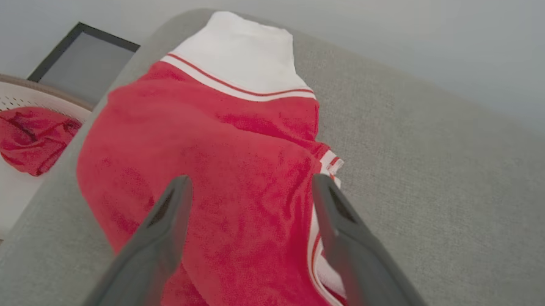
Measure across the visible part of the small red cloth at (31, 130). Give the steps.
Actual size ≈ 10.8 cm
Edge pixels: (8, 163), (47, 108)
Size in the image = √((47 − 8)² + (163 − 108)²) = 67 px
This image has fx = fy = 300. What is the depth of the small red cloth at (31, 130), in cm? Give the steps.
Distance = focal length × actual size ÷ size in the image = 300 × 10.8 ÷ 67 = 48.4 cm
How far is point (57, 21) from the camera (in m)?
0.633
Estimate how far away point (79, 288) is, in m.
0.214
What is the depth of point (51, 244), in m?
0.226
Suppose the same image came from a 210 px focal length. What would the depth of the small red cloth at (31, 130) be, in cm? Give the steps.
Distance = focal length × actual size ÷ size in the image = 210 × 10.8 ÷ 67 = 33.9 cm
